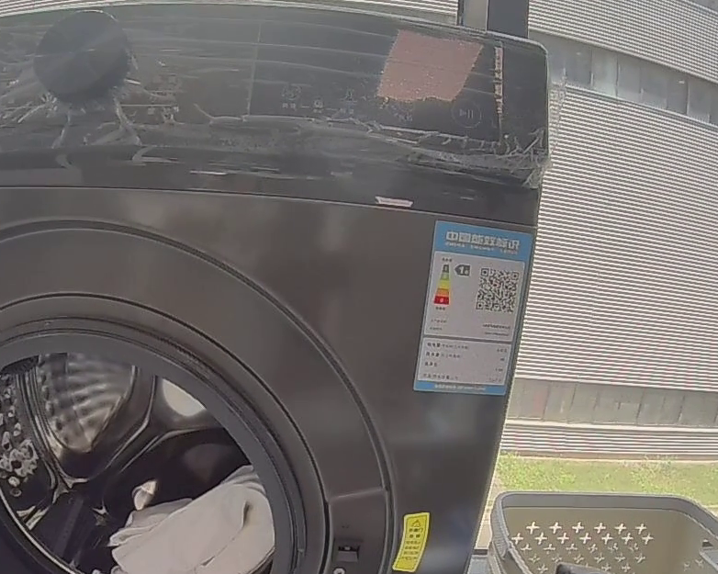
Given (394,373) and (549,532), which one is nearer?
(394,373)

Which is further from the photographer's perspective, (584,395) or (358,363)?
(584,395)

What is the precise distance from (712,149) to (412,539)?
0.979 meters

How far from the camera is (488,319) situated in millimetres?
319

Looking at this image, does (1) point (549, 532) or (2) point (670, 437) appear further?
(2) point (670, 437)

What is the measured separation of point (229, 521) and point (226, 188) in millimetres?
358

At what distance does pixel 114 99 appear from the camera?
26.9cm

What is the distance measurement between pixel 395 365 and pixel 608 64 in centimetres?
82.8

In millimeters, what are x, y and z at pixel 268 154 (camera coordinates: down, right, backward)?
(-81, -54, -286)

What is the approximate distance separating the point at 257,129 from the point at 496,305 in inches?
7.47

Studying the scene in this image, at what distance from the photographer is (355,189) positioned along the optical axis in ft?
0.973

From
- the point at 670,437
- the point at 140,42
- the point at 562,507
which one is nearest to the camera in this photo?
the point at 140,42

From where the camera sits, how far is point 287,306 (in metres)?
0.305

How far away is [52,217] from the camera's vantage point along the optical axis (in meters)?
0.281

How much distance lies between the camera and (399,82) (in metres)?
0.290

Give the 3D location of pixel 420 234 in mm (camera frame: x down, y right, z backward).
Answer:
(-33, 39, -306)

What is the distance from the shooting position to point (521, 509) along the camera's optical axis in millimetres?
666

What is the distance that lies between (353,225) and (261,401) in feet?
0.436

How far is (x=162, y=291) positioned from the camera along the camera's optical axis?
0.975 ft

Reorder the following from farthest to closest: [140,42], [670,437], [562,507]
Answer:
[670,437] > [562,507] > [140,42]

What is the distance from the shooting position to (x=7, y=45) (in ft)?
0.845

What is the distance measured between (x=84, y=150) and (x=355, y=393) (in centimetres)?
23.9

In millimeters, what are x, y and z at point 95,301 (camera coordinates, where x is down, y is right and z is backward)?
(7, -175, -294)
